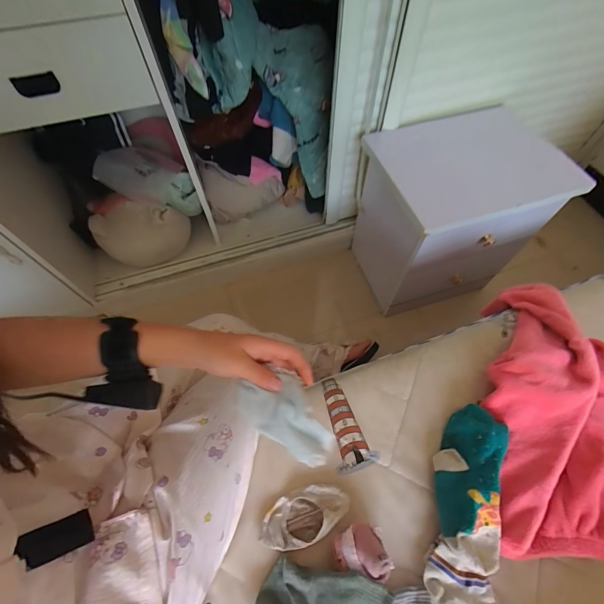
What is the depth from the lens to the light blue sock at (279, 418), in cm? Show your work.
Edges: (273, 368), (327, 461)
Physical span parallel to the image plane ≈ 12.1 cm
Span in the image = sqrt((327 - 273)^2 + (461 - 368)^2) = 108 px
Focal length ≈ 320 px
Distance from the camera = focal length * physical span / span in the image = 320 * 12.1 / 108 = 35.9 cm
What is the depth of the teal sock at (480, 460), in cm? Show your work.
Edges: (472, 403), (452, 537)
Physical span parallel to the image plane ≈ 19.2 cm
Span in the image = sqrt((472 - 452)^2 + (537 - 403)^2) = 135 px
Distance from the camera = focal length * physical span / span in the image = 320 * 19.2 / 135 = 45.5 cm
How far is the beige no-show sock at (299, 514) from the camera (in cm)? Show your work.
Edges: (270, 548), (333, 486)
Physical span parallel to the image plane ≈ 12.2 cm
Span in the image = sqrt((333 - 270)^2 + (548 - 486)^2) = 88 px
Distance from the camera = focal length * physical span / span in the image = 320 * 12.2 / 88 = 44.4 cm
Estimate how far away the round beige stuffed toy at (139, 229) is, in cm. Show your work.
Edges: (88, 224), (188, 244)
Physical span parallel to the image plane ≈ 31.4 cm
Span in the image = sqrt((188 - 88)^2 + (244 - 224)^2) = 102 px
Distance from the camera = focal length * physical span / span in the image = 320 * 31.4 / 102 = 98.5 cm
